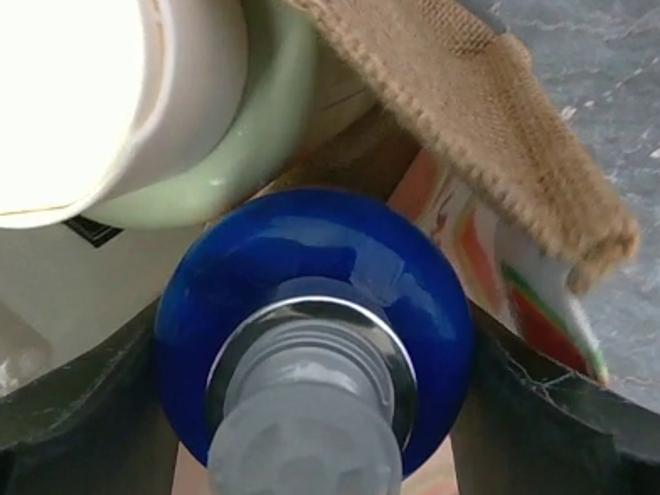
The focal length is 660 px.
From the lens, the spot at [221, 351] is about 11 cm away.
From the lens, the spot at [659, 223] is about 24 cm away.
From the lens, the spot at [285, 367] is about 10 cm away.
